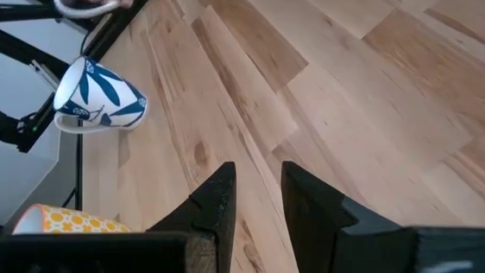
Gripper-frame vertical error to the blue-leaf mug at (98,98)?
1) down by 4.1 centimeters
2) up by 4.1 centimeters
1
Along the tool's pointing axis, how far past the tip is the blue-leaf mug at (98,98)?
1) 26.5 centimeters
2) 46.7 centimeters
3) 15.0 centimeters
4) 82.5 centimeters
1
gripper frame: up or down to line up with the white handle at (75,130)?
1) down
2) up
1
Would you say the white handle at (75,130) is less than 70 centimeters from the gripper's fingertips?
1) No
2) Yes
2
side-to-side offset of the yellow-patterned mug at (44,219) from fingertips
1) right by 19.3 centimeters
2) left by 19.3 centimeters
2
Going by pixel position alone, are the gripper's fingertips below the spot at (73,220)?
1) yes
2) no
2
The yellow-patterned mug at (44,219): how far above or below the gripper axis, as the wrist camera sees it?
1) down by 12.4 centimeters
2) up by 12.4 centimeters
1
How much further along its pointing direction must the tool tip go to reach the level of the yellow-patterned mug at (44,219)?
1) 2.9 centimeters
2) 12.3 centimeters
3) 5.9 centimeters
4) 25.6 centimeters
2
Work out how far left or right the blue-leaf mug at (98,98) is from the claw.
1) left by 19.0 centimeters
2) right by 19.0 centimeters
1
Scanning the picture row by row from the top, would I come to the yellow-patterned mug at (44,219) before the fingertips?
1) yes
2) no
2
